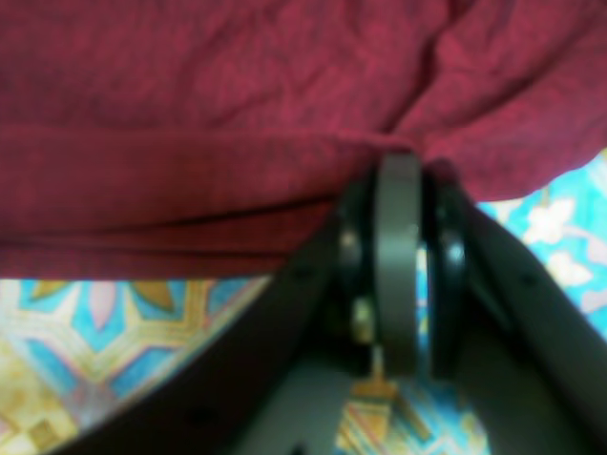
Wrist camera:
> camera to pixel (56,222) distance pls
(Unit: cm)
Around 15.3 cm
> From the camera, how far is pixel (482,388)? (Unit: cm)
Around 8.6 cm
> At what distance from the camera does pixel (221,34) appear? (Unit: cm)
Around 16.4 cm
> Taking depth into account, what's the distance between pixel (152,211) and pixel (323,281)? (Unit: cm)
Around 7.9 cm
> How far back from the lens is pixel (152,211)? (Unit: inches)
Around 5.9 in
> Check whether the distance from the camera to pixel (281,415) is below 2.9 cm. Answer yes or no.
No
